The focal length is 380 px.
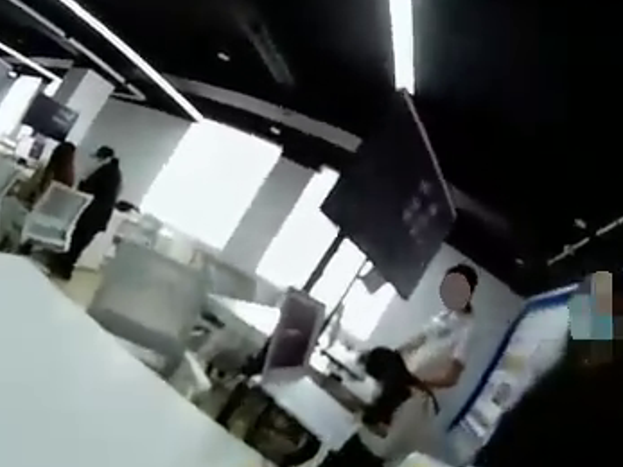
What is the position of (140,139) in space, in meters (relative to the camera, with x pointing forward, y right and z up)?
(5.239, -2.479, 1.547)

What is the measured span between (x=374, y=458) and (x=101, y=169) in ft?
9.766

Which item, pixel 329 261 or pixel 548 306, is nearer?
pixel 329 261

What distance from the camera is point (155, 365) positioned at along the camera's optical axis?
1.306 metres

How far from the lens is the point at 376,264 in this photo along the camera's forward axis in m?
0.956

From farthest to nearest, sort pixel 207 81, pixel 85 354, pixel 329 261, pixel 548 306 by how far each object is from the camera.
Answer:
pixel 207 81, pixel 548 306, pixel 329 261, pixel 85 354

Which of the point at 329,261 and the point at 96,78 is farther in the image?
the point at 96,78

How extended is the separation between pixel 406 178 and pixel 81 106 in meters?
5.781

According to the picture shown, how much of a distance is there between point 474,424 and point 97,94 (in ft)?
21.607

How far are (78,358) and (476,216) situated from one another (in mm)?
3571

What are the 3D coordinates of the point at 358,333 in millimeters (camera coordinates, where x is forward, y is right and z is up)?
(4098, 528, -1089)

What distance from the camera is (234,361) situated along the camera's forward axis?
2.041 metres

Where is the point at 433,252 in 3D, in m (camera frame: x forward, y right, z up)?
(1.184, 0.392, -0.047)

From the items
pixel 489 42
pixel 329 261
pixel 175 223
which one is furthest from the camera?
pixel 175 223

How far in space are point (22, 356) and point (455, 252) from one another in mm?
4325

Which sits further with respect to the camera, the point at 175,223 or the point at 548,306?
the point at 175,223

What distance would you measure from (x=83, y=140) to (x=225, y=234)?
3.207 m

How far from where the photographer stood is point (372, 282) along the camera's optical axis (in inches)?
70.90

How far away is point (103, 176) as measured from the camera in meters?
2.890

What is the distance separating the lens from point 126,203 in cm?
403.6

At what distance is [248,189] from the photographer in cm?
481.7

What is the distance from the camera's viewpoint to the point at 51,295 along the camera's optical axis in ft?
2.648

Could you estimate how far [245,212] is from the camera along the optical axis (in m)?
4.735
